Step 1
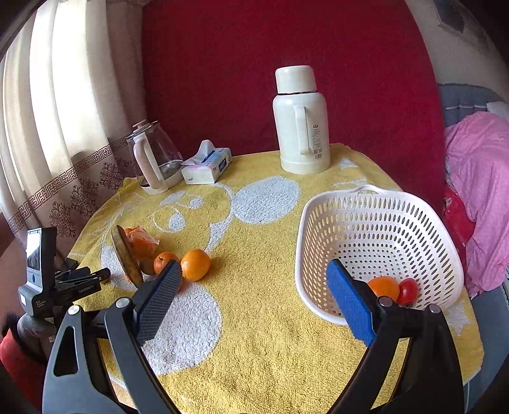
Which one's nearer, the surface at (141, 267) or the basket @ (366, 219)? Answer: the basket @ (366, 219)
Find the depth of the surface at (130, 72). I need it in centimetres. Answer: 78.1 centimetres
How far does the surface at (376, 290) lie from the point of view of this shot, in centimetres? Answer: 14.7 centimetres
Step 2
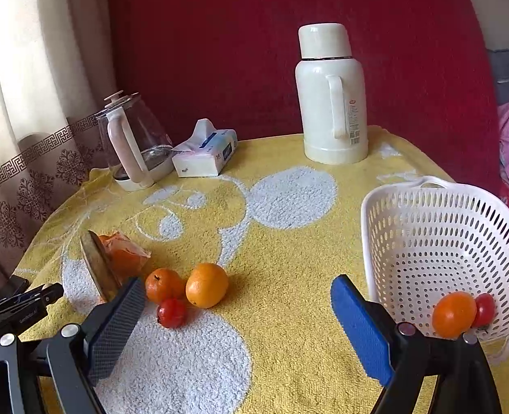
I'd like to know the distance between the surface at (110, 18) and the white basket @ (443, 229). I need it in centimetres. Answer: 149.4 centimetres
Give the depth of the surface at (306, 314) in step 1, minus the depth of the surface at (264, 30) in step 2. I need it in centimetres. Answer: -61.9 centimetres
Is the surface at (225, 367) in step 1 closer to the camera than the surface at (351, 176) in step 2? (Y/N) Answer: Y
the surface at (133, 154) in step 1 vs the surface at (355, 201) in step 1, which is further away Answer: the surface at (133, 154) in step 1
